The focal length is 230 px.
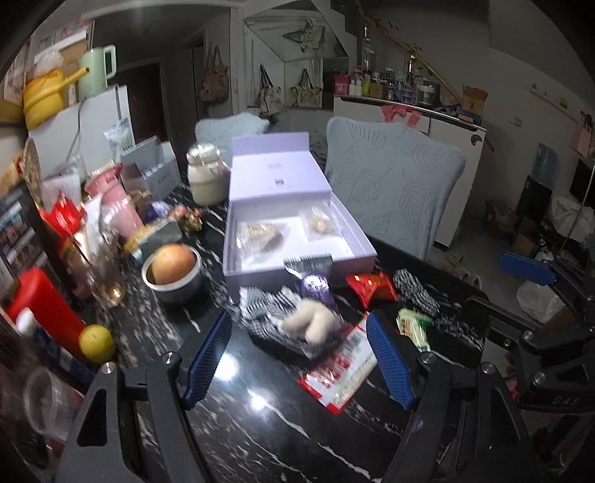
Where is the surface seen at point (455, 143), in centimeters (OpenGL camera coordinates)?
(104.2, 70.5, -110.2)

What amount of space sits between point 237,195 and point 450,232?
1.618 meters

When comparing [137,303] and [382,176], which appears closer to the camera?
[137,303]

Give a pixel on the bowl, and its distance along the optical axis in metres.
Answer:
[176, 286], 0.277 metres

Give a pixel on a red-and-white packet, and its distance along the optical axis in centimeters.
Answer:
(340, 372), 23.3 centimeters

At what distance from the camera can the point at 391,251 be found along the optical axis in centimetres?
41.8

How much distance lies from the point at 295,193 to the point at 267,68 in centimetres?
205.5

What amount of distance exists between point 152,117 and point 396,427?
4159mm

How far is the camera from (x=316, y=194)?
0.483 metres

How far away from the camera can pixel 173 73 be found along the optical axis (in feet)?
7.421

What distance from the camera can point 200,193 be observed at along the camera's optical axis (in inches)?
20.59

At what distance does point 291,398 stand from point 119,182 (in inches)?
21.27

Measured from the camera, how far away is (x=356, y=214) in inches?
27.00

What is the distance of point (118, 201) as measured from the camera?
36.9 cm

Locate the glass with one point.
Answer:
[108, 275]

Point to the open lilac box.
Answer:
(357, 238)

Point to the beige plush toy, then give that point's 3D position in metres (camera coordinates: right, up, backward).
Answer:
[311, 321], at (0.015, -0.072, -0.224)

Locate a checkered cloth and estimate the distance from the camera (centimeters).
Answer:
(266, 310), 24.6 centimeters

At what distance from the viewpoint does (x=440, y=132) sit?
44.71 inches

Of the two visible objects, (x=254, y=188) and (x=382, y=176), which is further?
(x=382, y=176)

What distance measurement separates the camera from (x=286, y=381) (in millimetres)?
234

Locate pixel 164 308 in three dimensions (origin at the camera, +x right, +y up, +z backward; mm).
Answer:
(-208, -91, -310)

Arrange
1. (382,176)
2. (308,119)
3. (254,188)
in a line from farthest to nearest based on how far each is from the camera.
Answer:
(308,119), (382,176), (254,188)
